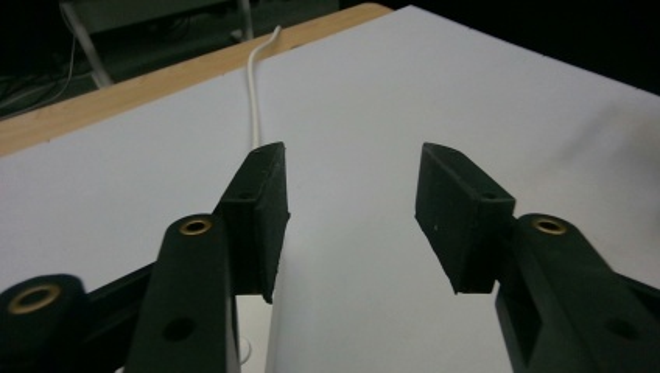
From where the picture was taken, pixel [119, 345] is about 0.064 meters away.
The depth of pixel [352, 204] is 0.305 meters.
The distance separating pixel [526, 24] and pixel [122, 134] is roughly 0.776 meters.
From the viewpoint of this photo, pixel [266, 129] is 0.374 meters away.
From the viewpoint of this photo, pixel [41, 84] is 1.550 meters away.
